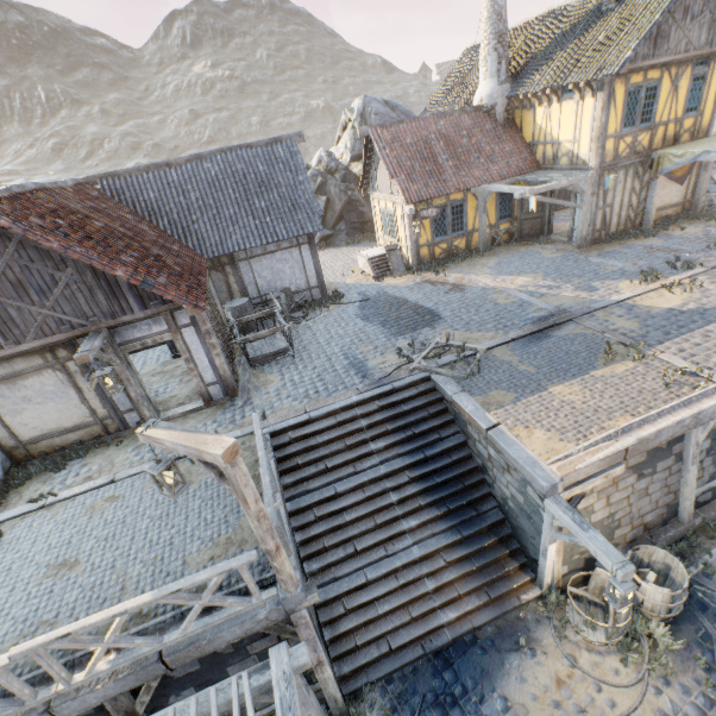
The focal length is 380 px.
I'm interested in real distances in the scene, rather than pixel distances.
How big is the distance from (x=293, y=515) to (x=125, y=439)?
5.06 m

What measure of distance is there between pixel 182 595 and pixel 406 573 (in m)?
4.70

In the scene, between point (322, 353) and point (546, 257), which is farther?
point (546, 257)

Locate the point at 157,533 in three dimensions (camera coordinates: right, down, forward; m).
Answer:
(-3.78, 3.30, 7.16)

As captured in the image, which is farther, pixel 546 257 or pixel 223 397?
pixel 546 257

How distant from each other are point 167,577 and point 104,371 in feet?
13.7

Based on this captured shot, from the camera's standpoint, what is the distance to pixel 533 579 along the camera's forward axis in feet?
26.8

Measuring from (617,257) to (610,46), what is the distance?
693 centimetres

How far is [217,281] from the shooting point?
46.9 ft

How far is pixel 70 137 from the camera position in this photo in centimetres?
6378

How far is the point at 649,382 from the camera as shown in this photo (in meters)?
8.34

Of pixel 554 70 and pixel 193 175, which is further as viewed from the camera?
pixel 554 70

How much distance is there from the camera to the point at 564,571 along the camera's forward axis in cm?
787

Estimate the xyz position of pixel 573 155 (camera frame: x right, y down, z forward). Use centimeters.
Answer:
(848, -797, 1497)

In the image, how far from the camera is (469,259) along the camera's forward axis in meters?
17.1

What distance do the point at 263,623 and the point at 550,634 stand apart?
568 centimetres

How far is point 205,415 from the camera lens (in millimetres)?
10238

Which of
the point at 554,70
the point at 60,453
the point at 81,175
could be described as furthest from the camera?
the point at 81,175

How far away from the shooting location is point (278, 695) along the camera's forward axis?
16.0ft

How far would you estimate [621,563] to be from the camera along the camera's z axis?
557 cm

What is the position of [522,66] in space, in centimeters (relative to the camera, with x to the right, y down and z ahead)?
(720, -1277, 1667)

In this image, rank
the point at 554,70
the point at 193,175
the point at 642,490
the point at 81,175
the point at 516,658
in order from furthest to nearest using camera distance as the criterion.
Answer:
1. the point at 81,175
2. the point at 554,70
3. the point at 193,175
4. the point at 642,490
5. the point at 516,658

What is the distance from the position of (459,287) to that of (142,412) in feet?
37.4
